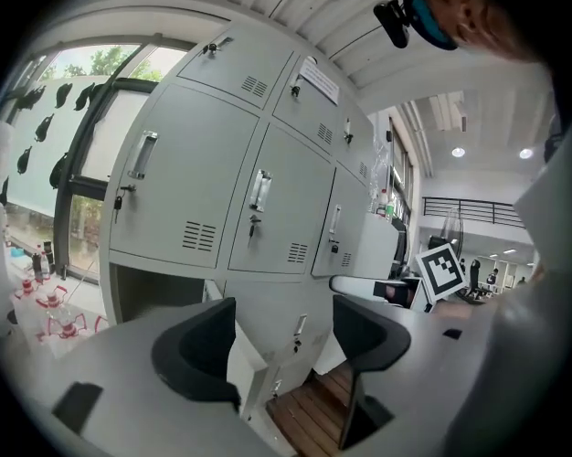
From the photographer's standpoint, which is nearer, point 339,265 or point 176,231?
point 176,231

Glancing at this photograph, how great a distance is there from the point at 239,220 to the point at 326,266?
0.381m

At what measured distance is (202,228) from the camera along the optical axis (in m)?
0.287

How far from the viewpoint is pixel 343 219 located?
55.6cm

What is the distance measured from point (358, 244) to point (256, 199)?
1.872 feet

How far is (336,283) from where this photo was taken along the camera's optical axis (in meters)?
0.181

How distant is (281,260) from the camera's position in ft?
1.354

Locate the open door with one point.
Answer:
[238, 366]

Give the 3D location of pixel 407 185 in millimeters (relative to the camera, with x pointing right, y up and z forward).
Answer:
(4389, 1532, 3912)

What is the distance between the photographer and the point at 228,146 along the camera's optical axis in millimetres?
290

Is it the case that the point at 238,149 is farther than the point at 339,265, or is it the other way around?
the point at 339,265

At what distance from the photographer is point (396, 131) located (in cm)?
287.1

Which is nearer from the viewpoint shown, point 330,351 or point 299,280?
point 299,280

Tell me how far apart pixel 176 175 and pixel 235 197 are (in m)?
0.143

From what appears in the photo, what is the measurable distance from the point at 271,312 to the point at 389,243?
2.796ft

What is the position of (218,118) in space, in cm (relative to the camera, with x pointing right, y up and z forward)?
(-16.3, 26.9, 26.4)

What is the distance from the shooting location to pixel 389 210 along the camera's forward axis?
912 millimetres

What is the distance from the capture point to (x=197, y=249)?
285 millimetres
